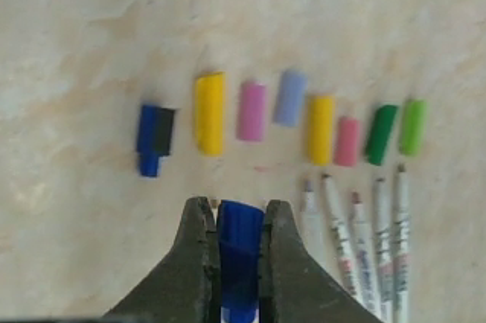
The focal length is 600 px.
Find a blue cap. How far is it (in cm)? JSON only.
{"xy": [239, 221], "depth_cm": 12.7}
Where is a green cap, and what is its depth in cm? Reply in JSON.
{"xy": [378, 137], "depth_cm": 39.8}
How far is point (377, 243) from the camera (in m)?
0.42
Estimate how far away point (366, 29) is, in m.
0.39
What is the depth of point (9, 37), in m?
0.23
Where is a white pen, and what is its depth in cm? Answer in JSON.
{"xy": [337, 221], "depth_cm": 38.0}
